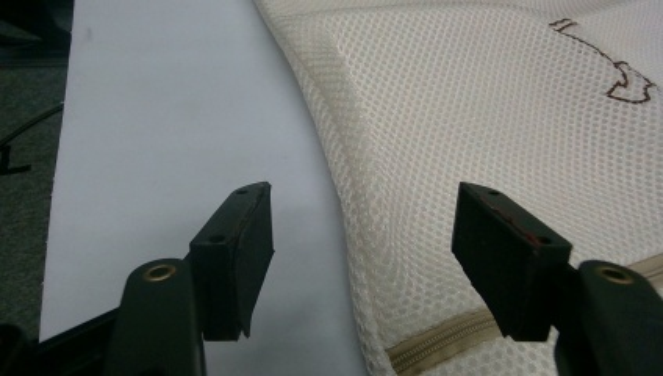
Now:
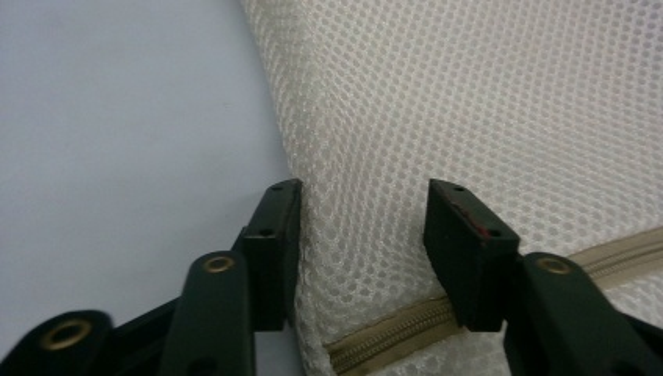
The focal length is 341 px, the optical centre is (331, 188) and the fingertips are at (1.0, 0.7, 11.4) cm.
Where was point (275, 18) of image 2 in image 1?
[325, 82]
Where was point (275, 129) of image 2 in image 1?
[327, 176]
